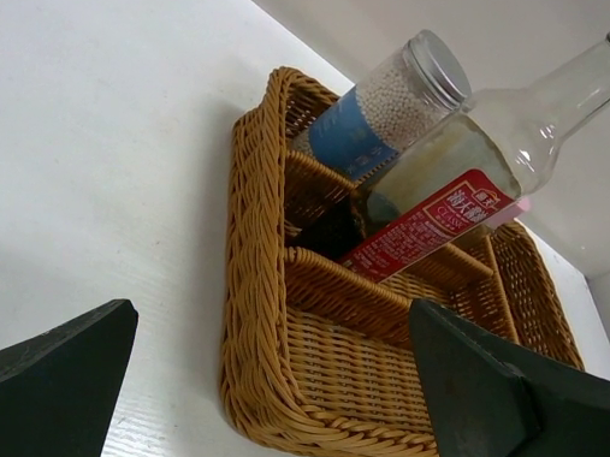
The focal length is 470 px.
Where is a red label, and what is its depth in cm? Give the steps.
Location: (450, 191)
Edges: (353, 268), (495, 185)
Size in the image = sqrt((495 - 353)^2 + (268 - 185)^2) = 164 px
Real size ≈ 9.9 cm
Depth = focal length * real size / size in the image = 470 * 9.9 / 164 = 28.4 cm
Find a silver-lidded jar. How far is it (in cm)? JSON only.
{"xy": [390, 101], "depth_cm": 31.7}
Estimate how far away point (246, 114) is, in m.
0.383
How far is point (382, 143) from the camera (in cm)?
33.6
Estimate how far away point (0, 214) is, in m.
0.242
